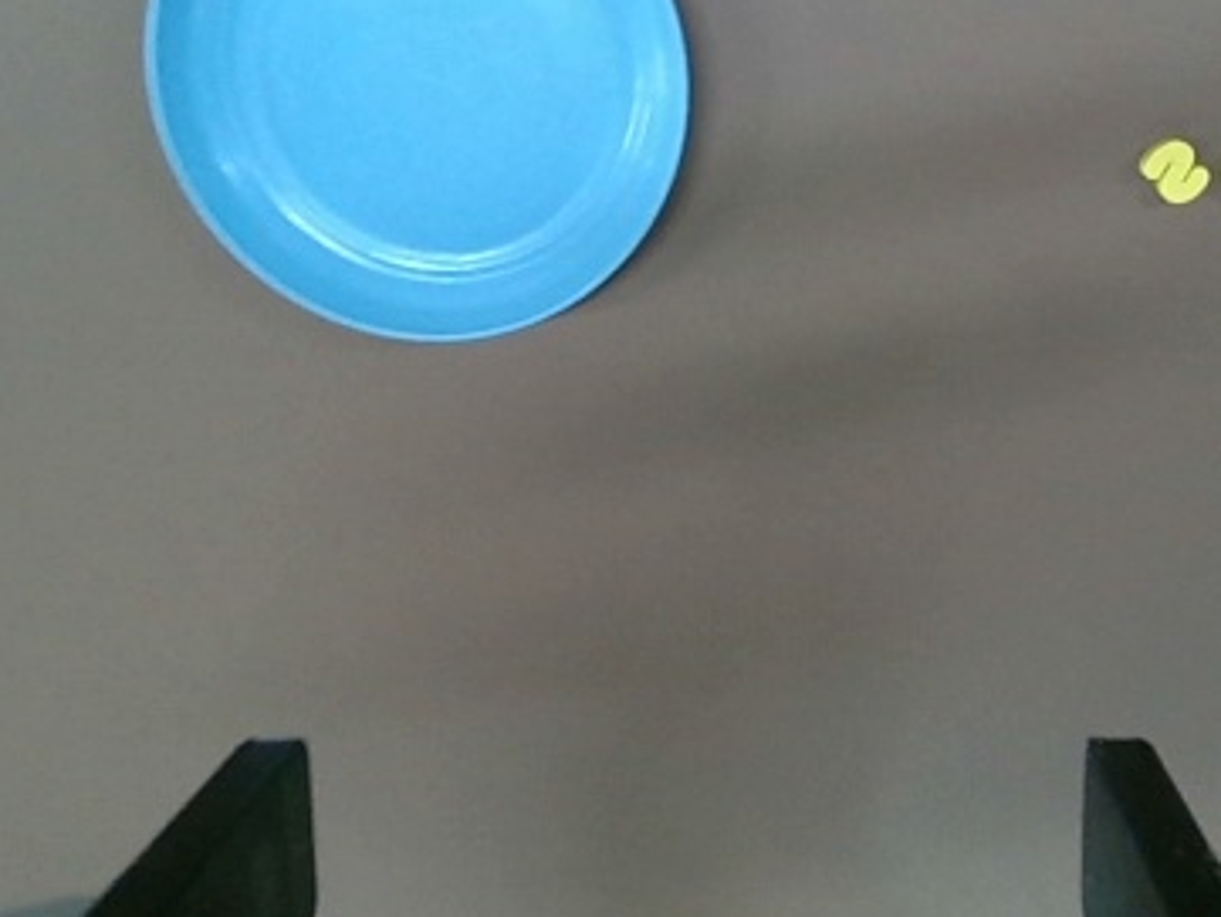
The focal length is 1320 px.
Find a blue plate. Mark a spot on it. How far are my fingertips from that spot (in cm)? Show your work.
Where the fingertips would meet: at (702, 768), depth: about 16.4 cm
Blue plate: at (417, 72), depth: about 49.3 cm
Forward = object depth - fingertip depth = 49.3 - 16.4 = 32.9 cm
Right of the fingertips: about -12.8 cm
Down from the fingertips: about -13.7 cm
Total distance = sqrt(forward^2 + right^2 + down^2) = sqrt(32.9^2 + (-12.8)^2 + (-13.7)^2) = 37.9 cm
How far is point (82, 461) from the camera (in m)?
0.545
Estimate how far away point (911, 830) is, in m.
0.592
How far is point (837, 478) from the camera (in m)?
0.543
